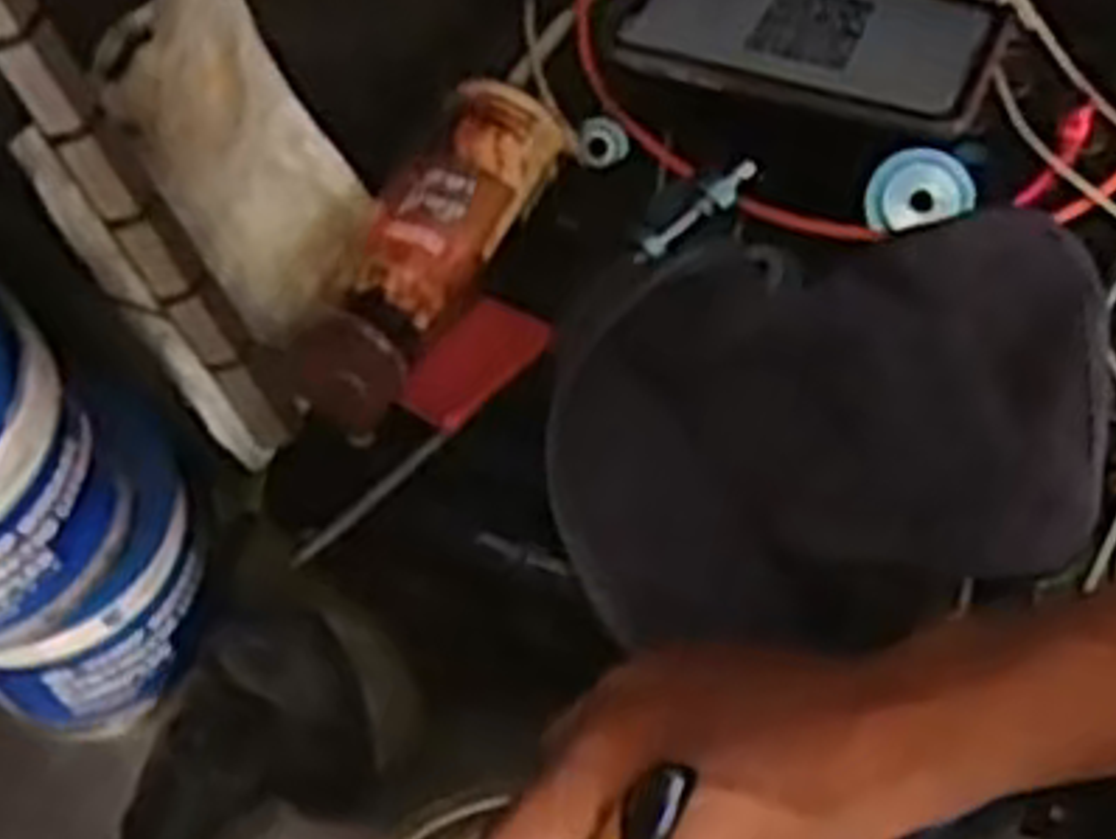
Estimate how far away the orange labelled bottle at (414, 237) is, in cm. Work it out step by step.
Edge pixels: (534, 97), (310, 416)
Physical size ~ 14.4 cm
Size in pixels = sqrt((534 - 310)**2 + (416 - 97)**2) = 390 px
Focal length ~ 1730 px
Distance = focal length * physical size / size in pixels = 1730 * 14.4 / 390 = 63.9 cm
